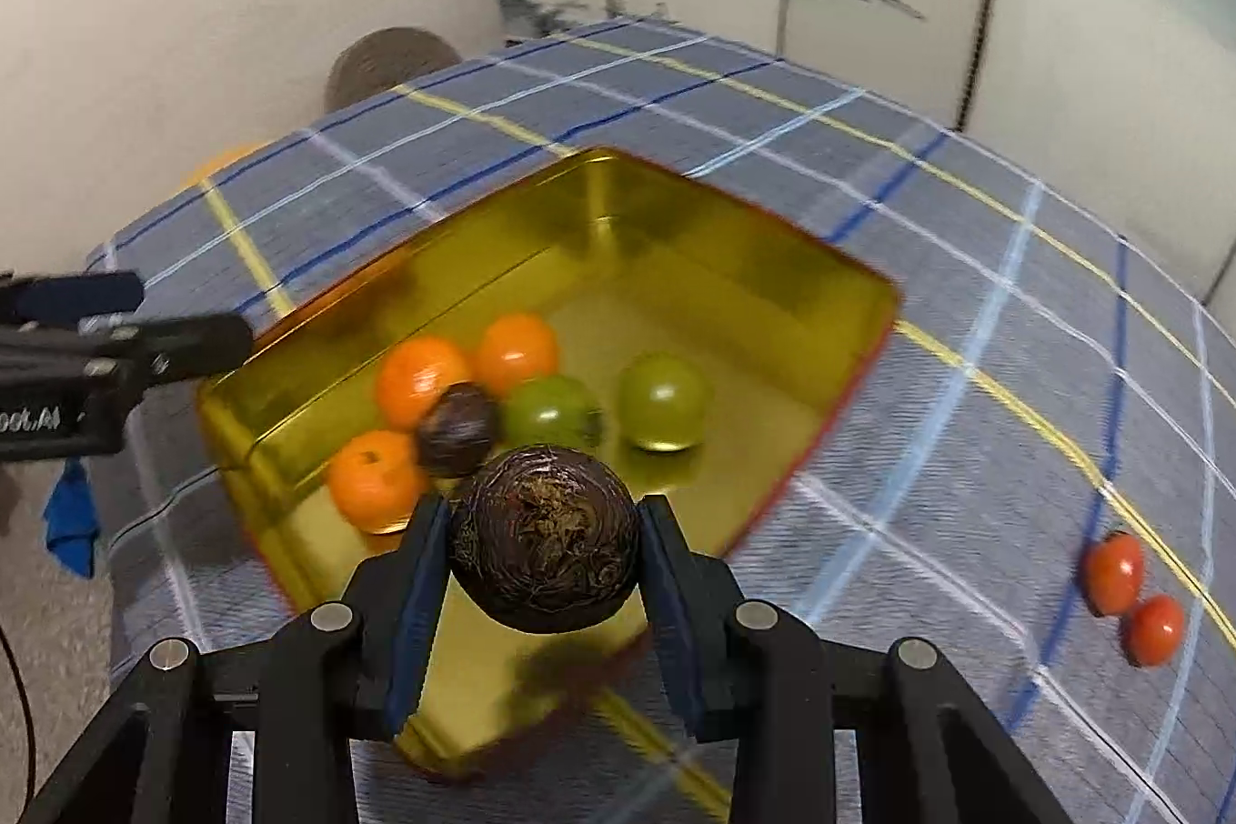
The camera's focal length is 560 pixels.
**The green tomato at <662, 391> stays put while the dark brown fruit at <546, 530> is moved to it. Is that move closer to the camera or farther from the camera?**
farther

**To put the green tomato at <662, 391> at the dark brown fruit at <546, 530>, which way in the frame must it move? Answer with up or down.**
down

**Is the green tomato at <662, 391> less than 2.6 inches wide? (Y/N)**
Y

